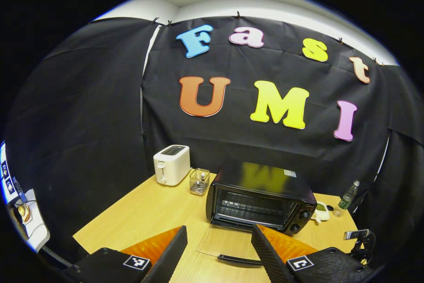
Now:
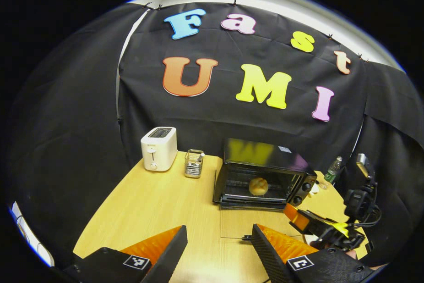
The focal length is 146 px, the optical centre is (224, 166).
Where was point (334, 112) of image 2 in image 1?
[358, 130]
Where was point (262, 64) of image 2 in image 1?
[276, 79]
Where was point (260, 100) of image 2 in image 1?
[276, 120]
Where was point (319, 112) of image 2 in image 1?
[342, 130]
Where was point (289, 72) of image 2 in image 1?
[305, 87]
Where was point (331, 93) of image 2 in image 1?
[354, 107]
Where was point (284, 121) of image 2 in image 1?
[303, 142]
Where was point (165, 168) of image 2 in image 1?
[173, 183]
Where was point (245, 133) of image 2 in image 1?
[260, 156]
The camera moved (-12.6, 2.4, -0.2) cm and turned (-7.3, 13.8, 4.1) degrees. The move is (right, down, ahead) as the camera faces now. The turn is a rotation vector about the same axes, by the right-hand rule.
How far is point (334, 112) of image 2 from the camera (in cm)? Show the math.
In image 1: (358, 130)
Lens distortion: too large to triangulate
Depth by eye ~ 74.4 cm
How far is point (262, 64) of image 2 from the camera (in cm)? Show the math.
In image 1: (276, 79)
Lens distortion: too large to triangulate
Depth by eye ~ 65.5 cm
